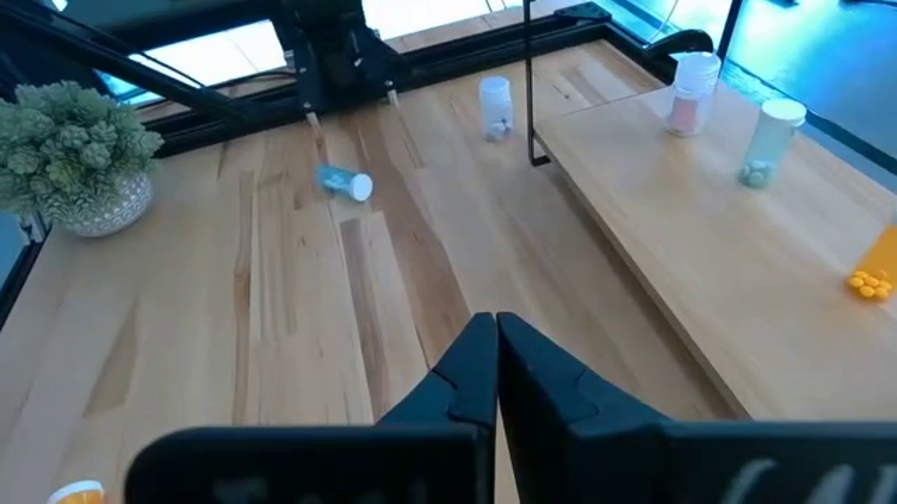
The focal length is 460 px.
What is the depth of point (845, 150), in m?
1.722
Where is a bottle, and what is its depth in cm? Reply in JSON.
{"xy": [695, 79], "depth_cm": 36.5}
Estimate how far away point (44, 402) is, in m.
0.351
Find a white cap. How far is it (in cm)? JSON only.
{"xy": [786, 111], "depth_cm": 30.6}
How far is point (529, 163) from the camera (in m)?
0.476
